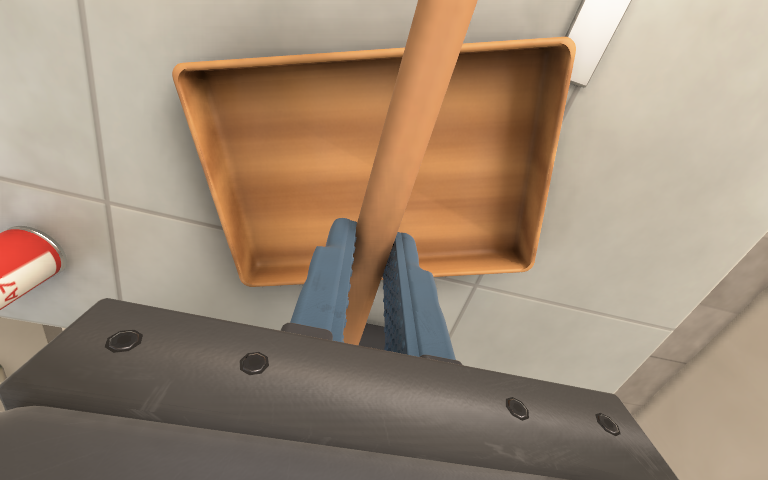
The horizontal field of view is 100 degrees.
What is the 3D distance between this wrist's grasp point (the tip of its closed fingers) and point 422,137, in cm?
5.7

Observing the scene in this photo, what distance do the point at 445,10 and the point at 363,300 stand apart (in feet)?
0.38

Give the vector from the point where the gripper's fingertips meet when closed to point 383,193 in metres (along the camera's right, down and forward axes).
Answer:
(0.006, -0.020, -0.028)

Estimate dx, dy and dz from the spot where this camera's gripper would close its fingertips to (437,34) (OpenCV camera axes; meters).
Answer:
(0.023, -0.066, -0.053)

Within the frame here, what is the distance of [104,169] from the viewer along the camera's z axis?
228 mm

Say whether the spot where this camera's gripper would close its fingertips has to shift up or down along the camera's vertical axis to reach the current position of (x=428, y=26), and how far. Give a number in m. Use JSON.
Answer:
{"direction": "up", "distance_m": 0.068}

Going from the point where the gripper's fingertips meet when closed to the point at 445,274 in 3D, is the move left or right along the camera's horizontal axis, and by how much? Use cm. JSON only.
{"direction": "right", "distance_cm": 5.2}

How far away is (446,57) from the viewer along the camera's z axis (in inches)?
4.06

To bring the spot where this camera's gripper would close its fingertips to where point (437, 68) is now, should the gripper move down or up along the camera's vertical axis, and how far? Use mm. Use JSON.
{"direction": "up", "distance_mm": 58}

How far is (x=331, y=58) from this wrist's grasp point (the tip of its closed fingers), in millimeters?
103

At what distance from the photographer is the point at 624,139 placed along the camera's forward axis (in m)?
0.23

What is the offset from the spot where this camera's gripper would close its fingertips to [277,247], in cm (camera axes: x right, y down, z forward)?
(-7.8, 0.4, 10.3)

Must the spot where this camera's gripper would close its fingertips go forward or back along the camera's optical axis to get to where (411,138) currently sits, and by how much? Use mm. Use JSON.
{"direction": "back", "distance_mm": 38}

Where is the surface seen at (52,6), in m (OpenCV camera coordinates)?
(-0.189, -0.133, 0.183)

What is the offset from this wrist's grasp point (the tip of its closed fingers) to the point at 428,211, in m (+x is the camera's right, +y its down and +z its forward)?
(0.040, -0.023, 0.089)

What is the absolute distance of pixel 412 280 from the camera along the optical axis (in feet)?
0.38

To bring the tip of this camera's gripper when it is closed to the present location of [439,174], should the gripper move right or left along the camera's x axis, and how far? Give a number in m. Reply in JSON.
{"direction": "right", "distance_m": 0.046}

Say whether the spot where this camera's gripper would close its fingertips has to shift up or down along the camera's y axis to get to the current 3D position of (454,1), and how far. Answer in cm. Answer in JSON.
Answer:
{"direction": "up", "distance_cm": 7.3}
